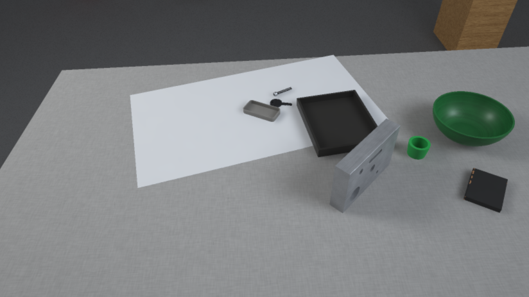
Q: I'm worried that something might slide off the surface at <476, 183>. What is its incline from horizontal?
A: 0°
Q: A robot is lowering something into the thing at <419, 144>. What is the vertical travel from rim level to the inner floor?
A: 2.0 cm
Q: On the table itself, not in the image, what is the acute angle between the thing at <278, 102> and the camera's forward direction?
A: 77°
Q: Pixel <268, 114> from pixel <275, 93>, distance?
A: 6.2 cm
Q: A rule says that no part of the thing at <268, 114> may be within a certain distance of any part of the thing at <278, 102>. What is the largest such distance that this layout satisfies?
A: 0.7 cm
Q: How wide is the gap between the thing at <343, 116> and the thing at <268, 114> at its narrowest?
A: 3.8 cm
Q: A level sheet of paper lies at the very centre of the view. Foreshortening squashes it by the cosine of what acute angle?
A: 46°
